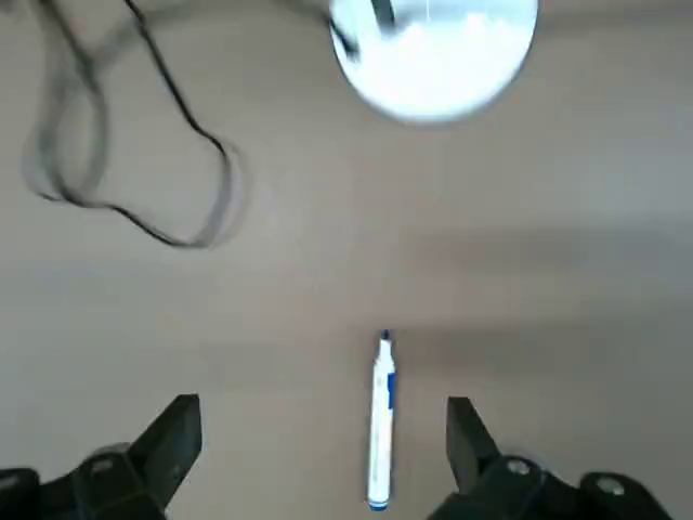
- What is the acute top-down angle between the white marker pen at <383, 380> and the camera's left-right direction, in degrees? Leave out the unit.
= 87
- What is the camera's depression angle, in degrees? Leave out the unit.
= 82
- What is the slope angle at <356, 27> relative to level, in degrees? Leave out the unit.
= 3
